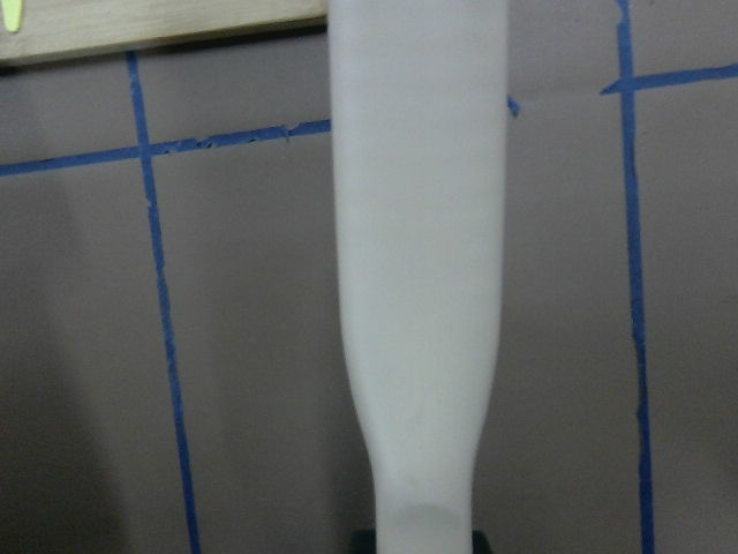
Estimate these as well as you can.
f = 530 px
From the camera's viewpoint, the farther of point x=429, y=85 and point x=524, y=338 is point x=524, y=338.
Seen from the camera, point x=303, y=420 lies at a depth of 18.3 inches.
When point x=692, y=292 and point x=106, y=442 are compared by camera distance, the farther is point x=106, y=442.
Point x=309, y=121 sits 17.3 inches from the camera.
Point x=465, y=171 lies at roughly 4.1 inches from the camera.
